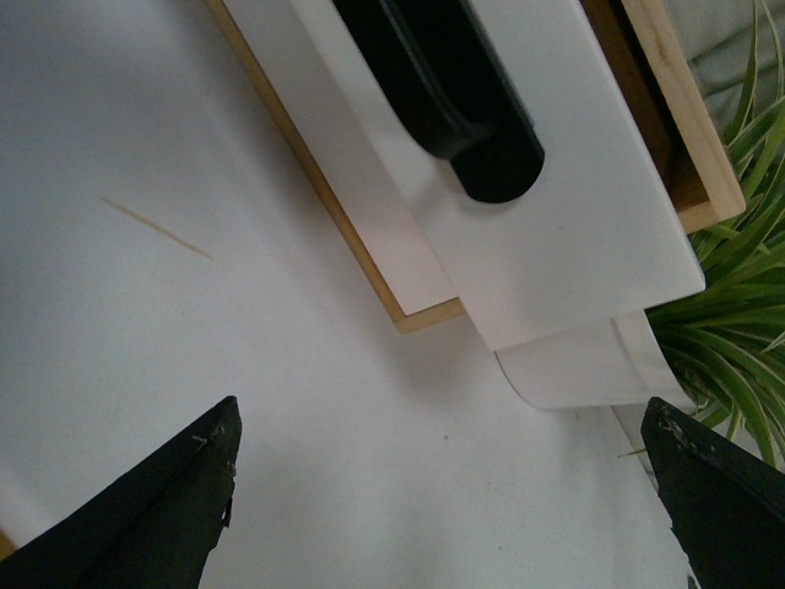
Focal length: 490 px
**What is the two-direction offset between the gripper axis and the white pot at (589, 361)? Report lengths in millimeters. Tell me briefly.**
Go 140 mm to the right and 155 mm down.

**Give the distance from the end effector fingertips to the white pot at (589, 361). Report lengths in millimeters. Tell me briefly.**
I estimate 304 mm.

